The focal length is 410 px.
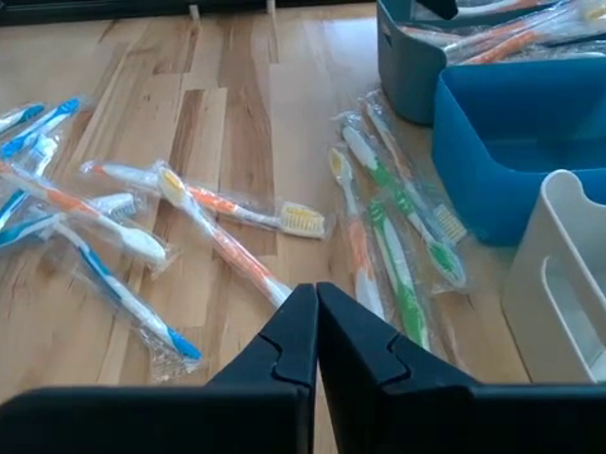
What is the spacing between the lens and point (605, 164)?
1.067 ft

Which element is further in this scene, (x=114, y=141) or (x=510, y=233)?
(x=114, y=141)

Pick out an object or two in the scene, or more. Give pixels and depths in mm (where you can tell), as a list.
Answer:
- white bin (601,290)
- blue bin (527,139): 347 mm

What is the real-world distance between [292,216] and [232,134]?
124 mm

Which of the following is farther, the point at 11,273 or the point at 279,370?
the point at 11,273

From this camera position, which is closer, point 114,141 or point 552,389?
point 552,389

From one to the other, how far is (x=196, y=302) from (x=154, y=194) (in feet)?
0.355

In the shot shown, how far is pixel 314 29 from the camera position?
1.703 feet

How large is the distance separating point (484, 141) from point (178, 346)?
287mm

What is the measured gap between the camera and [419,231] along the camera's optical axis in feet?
0.894

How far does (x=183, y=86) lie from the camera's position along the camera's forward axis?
0.424 meters

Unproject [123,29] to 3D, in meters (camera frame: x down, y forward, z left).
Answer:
(-0.265, 0.534, 0.242)

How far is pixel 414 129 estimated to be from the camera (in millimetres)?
362

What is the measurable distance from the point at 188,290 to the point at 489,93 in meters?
0.264

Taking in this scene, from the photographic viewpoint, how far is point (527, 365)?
0.214 metres

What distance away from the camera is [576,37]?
1.117 ft

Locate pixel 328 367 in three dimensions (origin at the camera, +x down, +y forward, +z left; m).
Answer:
(0.030, 0.086, -0.005)

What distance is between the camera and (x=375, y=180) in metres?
0.311
